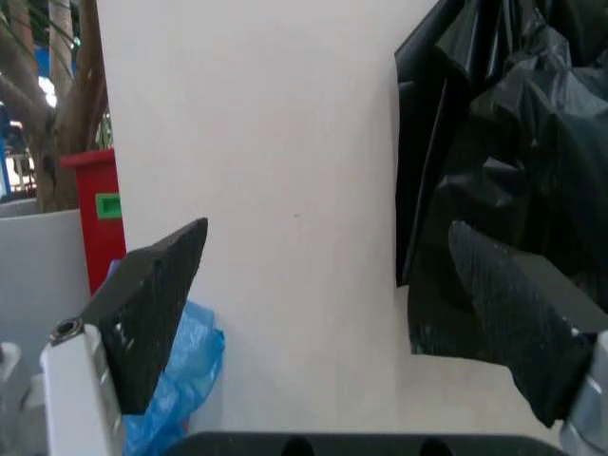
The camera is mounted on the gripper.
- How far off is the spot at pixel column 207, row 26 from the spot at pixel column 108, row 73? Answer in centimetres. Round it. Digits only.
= 16
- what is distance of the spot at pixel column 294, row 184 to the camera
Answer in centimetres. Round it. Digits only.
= 46
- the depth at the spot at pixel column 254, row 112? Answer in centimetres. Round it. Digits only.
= 45
